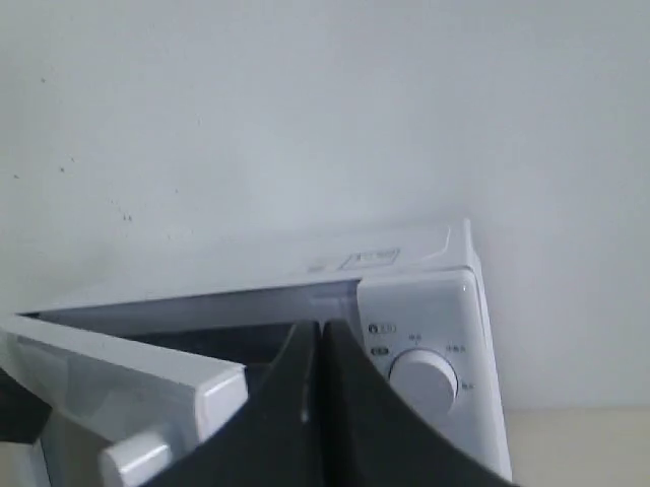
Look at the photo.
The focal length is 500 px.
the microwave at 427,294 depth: 0.340 meters
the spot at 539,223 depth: 0.617 meters
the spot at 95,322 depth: 0.440 meters
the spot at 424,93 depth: 0.628 meters
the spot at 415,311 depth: 0.342 meters
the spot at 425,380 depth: 0.329 meters
